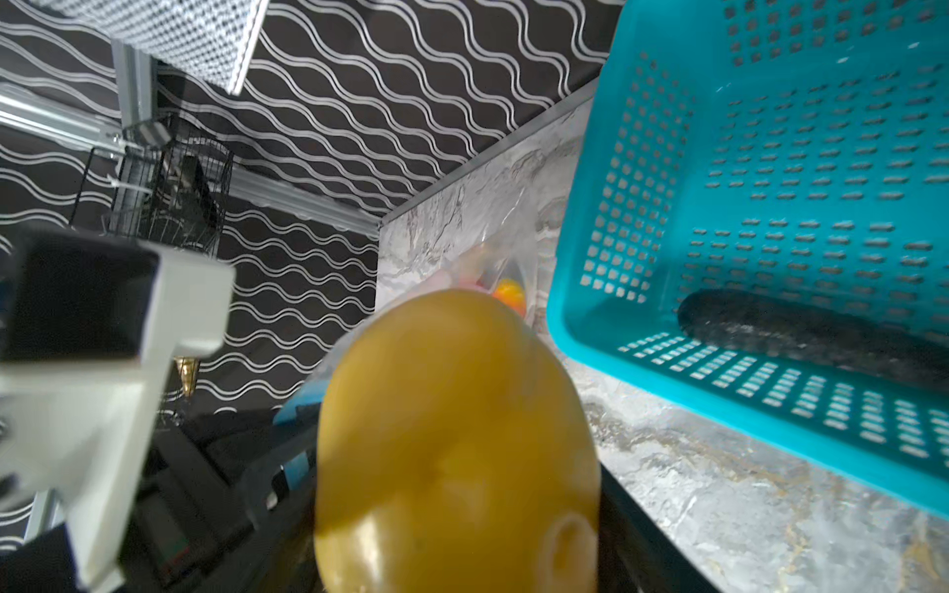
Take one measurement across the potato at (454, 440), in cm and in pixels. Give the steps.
Real size ≈ 6.0 cm
Endpoints: (318, 440), (592, 440)
Size in pixels = 592 - 318 = 274 px
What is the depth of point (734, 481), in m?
0.23
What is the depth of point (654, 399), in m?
0.28
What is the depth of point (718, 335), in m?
0.22
